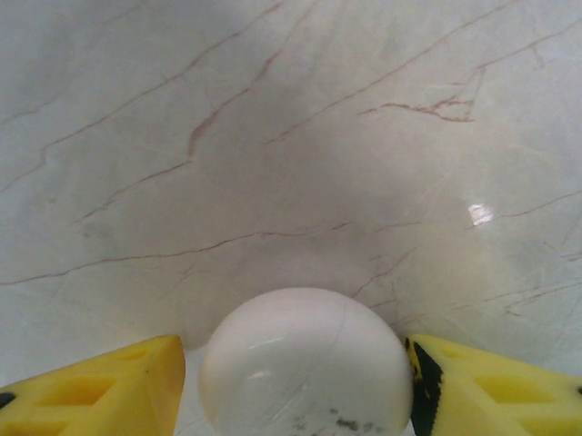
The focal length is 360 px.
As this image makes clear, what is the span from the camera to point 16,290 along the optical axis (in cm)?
9.5

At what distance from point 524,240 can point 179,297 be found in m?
0.08

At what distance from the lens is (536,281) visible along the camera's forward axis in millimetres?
83

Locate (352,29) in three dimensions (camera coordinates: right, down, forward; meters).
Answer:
(0.012, -0.036, 0.067)

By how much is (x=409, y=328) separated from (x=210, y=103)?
0.235 feet

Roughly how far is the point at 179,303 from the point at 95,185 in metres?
0.04

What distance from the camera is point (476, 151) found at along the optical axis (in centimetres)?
7.3

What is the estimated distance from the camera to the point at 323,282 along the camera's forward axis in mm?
87

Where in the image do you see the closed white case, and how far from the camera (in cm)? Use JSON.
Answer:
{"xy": [305, 386], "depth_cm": 7.2}

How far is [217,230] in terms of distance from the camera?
0.08 metres

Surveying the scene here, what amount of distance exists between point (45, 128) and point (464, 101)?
8.9 centimetres

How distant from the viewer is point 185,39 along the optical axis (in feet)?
0.23

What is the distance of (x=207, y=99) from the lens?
0.07m

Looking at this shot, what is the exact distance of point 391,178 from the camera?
77mm

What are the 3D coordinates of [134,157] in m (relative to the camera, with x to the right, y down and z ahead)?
(-0.034, -0.014, 0.079)

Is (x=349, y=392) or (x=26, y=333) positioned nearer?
(x=349, y=392)

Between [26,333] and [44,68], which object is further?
[26,333]
